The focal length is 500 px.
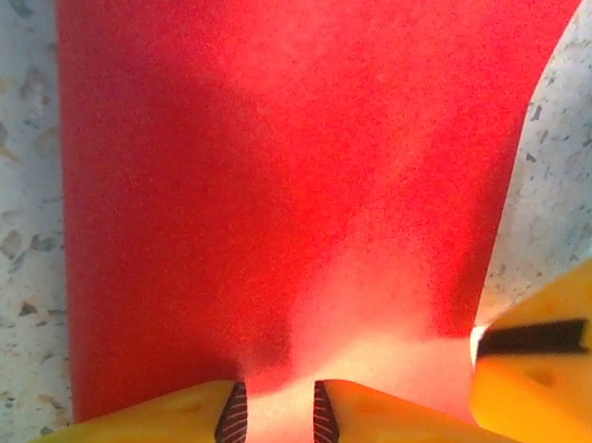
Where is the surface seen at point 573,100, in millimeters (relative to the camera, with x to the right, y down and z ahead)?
(61, -27, 111)

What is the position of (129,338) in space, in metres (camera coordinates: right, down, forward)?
(-0.025, 0.018, 0.073)

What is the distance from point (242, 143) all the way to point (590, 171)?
98 millimetres

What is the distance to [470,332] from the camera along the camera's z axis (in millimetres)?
126

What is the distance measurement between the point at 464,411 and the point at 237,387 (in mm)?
85

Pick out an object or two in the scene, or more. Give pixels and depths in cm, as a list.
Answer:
- red paper (270, 134): 7.3 cm

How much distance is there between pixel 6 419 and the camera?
69 millimetres

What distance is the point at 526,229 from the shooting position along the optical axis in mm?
122

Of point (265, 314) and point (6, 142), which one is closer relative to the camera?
point (6, 142)

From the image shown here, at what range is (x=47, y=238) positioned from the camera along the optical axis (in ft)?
0.20

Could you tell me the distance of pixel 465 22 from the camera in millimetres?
84

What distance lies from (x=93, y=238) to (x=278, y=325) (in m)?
0.04

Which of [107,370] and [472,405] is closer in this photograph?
[107,370]

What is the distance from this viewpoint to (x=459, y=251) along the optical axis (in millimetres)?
110

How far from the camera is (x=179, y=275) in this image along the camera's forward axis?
74 millimetres

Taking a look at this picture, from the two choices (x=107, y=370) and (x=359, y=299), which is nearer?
(x=107, y=370)

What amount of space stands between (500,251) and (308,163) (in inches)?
2.51

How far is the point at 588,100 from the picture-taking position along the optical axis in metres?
0.11
